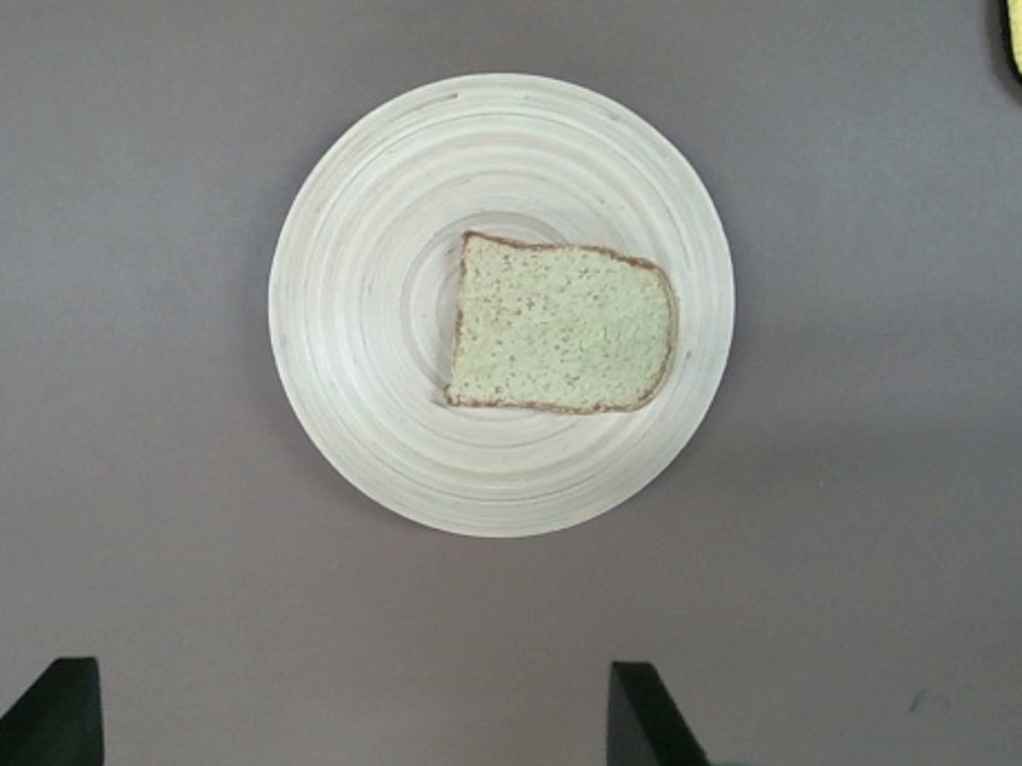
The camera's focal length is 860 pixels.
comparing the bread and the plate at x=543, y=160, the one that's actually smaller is the bread.
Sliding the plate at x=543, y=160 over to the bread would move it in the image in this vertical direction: down.
